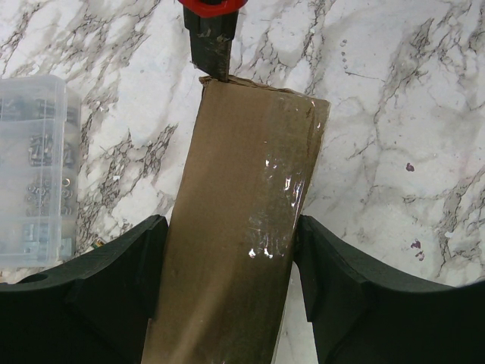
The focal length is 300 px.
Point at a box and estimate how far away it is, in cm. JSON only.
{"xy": [39, 109], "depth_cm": 31.7}
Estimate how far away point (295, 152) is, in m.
0.14
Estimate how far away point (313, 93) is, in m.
0.33
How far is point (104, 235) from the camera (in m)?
0.33
